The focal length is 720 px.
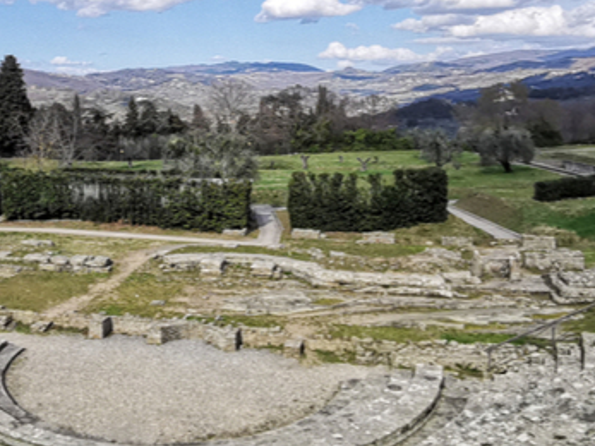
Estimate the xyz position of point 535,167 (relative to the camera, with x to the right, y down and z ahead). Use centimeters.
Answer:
(1494, -357, 4822)

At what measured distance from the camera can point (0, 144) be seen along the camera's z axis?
54.1 m

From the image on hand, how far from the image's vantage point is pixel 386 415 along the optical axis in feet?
43.8

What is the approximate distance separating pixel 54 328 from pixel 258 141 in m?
48.8

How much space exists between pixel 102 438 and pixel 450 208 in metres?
28.8

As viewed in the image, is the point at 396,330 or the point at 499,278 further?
the point at 499,278

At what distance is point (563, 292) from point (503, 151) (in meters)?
25.5

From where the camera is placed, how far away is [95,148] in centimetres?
6411

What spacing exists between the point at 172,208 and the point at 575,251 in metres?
16.4

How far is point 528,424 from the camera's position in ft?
38.8

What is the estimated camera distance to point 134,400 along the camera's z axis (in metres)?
14.4

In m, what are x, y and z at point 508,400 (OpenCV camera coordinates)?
(3.77, 3.24, 13.74)

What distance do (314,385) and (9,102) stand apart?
47.0 meters

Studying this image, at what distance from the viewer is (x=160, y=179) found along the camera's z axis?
33035mm

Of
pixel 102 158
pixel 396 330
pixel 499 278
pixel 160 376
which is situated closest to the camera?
pixel 160 376

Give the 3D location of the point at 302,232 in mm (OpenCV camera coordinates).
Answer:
(134, 418, 32337)

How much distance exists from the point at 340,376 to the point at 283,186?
2916cm

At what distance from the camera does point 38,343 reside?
17532 mm

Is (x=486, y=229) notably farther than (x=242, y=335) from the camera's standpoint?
Yes

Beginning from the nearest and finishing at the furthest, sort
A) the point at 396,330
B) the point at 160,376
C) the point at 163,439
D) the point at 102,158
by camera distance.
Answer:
the point at 163,439
the point at 160,376
the point at 396,330
the point at 102,158

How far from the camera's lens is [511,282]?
24.1 m

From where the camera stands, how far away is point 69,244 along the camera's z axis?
28.4m
